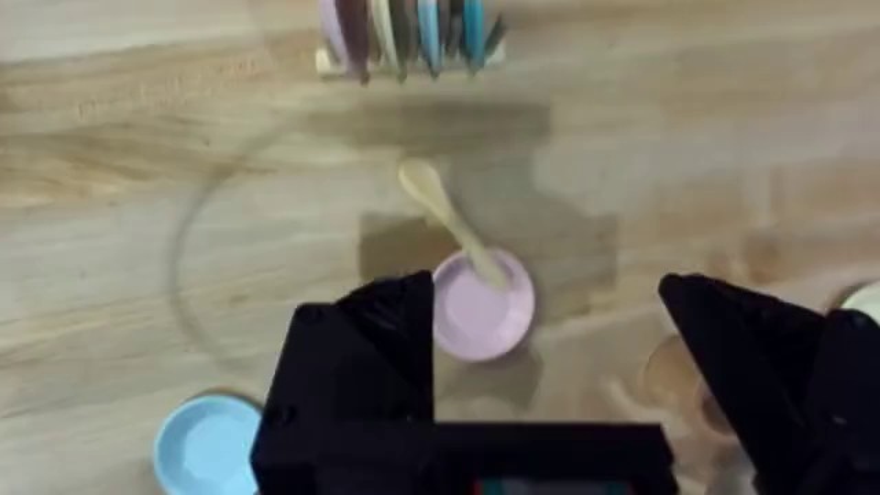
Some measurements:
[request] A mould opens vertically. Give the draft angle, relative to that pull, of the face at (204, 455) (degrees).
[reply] 88°.
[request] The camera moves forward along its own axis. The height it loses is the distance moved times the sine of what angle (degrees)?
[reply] 82°.
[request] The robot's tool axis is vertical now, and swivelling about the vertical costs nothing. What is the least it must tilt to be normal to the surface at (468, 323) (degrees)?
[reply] 4°.
